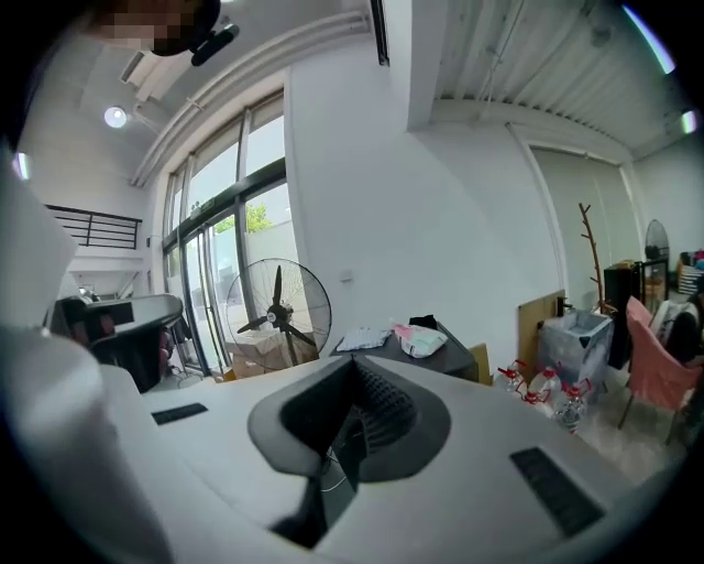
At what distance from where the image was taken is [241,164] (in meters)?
2.077

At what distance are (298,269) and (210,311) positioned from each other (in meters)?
2.403

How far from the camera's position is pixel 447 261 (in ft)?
4.318

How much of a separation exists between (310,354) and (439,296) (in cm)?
119.2

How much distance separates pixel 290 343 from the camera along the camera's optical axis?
1.272 meters

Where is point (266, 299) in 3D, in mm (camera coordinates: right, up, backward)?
(-700, -165, -1243)

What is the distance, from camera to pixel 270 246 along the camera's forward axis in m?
2.068

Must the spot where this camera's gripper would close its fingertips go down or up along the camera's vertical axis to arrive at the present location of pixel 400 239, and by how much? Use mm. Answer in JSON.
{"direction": "up", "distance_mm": 387}

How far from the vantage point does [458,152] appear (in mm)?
1223

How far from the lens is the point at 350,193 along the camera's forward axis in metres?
1.430

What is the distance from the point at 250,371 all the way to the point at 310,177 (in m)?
2.128

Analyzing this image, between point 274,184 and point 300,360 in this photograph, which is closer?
point 300,360

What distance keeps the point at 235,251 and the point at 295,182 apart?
4.800 feet

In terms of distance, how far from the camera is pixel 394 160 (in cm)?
133.8

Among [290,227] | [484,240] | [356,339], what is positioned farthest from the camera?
[290,227]

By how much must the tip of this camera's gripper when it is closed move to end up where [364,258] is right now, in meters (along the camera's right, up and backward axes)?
(0.101, 0.230, -1.332)

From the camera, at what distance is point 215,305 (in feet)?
7.585

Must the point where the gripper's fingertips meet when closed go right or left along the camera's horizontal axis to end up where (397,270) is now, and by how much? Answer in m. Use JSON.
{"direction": "right", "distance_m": 0.381}

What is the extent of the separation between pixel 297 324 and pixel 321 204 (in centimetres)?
110.8

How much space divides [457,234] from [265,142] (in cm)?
299.7

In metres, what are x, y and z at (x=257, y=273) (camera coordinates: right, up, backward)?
(-0.768, 0.039, -1.226)

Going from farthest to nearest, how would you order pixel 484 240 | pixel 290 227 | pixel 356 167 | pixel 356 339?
pixel 290 227 → pixel 356 167 → pixel 484 240 → pixel 356 339

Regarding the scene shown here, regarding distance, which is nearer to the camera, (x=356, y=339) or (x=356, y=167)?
(x=356, y=339)

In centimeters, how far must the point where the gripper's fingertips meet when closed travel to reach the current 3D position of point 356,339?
92.4

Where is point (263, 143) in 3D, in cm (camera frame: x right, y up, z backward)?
(-144.6, 215.7, -203.7)

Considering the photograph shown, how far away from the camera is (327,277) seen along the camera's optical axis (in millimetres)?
1505

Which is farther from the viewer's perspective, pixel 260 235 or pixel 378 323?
pixel 260 235
